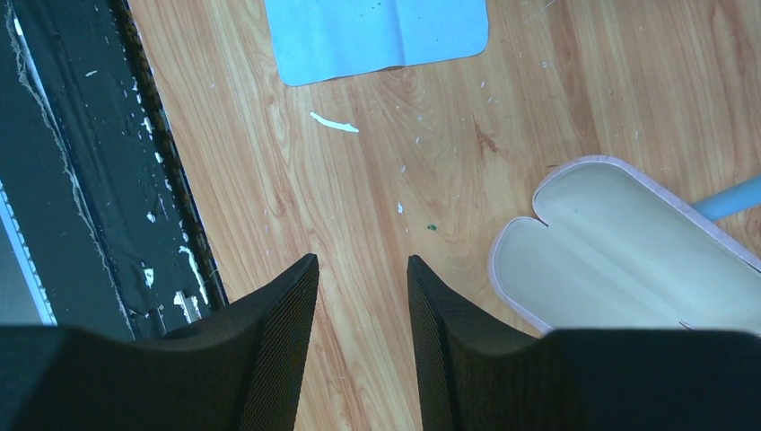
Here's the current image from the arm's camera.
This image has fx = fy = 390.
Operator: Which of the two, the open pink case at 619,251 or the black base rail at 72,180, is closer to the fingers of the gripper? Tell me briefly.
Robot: the open pink case
